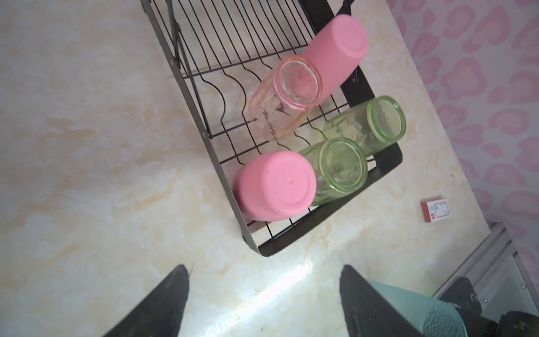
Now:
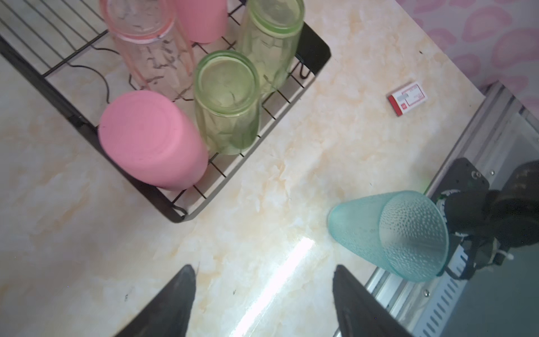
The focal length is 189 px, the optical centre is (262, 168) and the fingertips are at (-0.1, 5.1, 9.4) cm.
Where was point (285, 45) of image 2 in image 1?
[379, 146]
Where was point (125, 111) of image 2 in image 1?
[285, 166]
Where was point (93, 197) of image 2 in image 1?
[175, 193]
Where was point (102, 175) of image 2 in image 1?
[189, 177]
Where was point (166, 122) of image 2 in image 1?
[307, 185]
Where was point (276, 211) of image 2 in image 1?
[314, 266]
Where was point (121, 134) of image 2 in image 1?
[277, 182]
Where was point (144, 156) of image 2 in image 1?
[287, 207]
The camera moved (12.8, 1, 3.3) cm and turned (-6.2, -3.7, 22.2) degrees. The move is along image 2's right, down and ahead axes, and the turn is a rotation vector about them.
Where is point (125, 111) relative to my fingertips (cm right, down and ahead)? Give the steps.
Match in image 1: (285, 166)
Lens distortion: small
With the camera's turn undone = (285, 166) rotated by (6.2, 3.7, -22.2) degrees = (291, 135)
Disparity in x = 291 - 125 = 166 px
Pixels from centre = 291 - 262 = 29 px
Depth = (focal length * move right - pixels from centre * move ahead) / disparity = (189 * 12.8 - 29 * 3.3) / 166 = (2419.2 - 95.7) / 166 = 2323.5 / 166 = 14.0 cm
Right of the camera: about -10.1 cm
Down from the camera: about -4.0 cm
From the fingertips = (right, down, depth) - fingertips = (-10.1, -4.0, 14.0) - (-0.1, 5.1, 9.4) = (-10.0, -9.1, 4.6) cm
Between the fingers? no
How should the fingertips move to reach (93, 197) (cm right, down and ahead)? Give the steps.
Match in image 1: (175, 193)
Lens distortion: small
With the camera's turn undone = (175, 193) rotated by (6.2, 3.7, -22.2) degrees = (202, 200)
Disparity in x = 202 - 93 = 109 px
Pixels from centre = 202 - 262 = -60 px
Depth = (focal length * move right - pixels from centre * move ahead) / disparity = (189 * 12.8 - (-60) * 3.3) / 109 = (2419.2 - (-198)) / 109 = 2617.2 / 109 = 24.0 cm
Right of the camera: about -21.5 cm
Down from the camera: about 3.4 cm
From the fingertips = (right, down, depth) - fingertips = (-21.5, 3.4, 24.0) - (-0.1, 5.1, 9.4) = (-21.4, -1.7, 14.6) cm
Between the fingers? no
